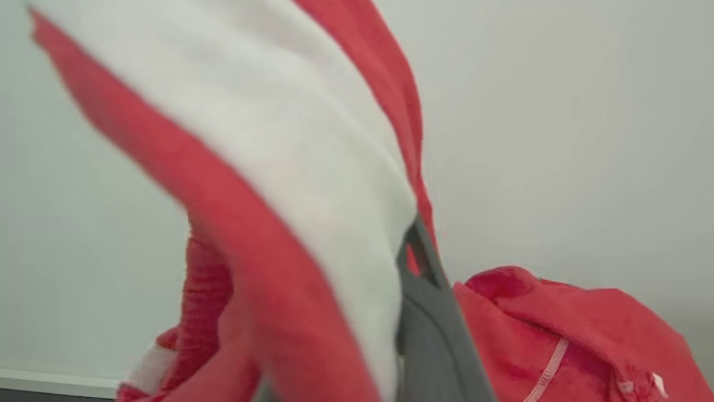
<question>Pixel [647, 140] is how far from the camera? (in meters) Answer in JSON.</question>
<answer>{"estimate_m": 0.535}</answer>
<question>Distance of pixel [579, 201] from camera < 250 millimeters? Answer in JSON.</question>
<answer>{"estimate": false}</answer>
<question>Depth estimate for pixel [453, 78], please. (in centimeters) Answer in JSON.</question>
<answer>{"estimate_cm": 50.4}</answer>
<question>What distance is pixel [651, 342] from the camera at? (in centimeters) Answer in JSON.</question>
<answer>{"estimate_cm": 30.7}</answer>
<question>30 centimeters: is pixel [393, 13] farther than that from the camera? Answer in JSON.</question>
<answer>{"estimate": true}</answer>
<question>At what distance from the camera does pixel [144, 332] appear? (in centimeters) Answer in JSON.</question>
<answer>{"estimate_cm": 65.1}</answer>
